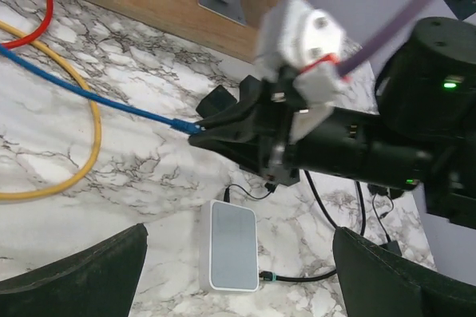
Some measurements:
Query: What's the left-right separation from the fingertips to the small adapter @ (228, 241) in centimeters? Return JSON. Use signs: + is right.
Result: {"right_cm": -2.2}
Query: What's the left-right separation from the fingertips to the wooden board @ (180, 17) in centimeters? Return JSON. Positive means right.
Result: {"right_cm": -9.8}
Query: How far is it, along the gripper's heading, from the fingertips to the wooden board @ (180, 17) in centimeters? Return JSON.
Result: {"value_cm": 40.5}
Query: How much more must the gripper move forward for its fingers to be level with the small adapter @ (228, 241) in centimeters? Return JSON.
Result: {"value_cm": 11.1}
